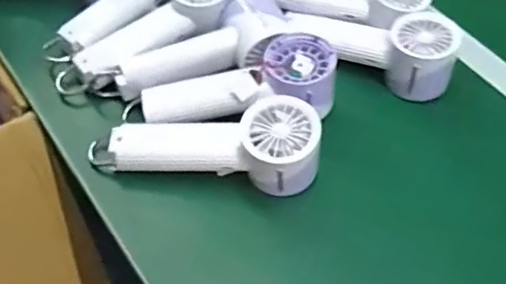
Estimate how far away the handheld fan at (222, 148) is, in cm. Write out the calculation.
Opposite edges: (91, 142), (316, 175)
Physical size ≈ 19.6 cm
Size in the image = √((316 − 91)² + (175 − 142)²) = 227 px
Focal length ≈ 540 px
Depth = focal length × physical size ÷ size in the image = 540 × 19.6 ÷ 227 = 46.6 cm
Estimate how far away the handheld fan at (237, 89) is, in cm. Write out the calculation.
Opposite edges: (141, 92), (334, 85)
Physical size ≈ 17.4 cm
Size in the image = √((334 − 141)² + (92 − 85)²) = 193 px
Depth = focal length × physical size ÷ size in the image = 540 × 17.4 ÷ 193 = 48.7 cm
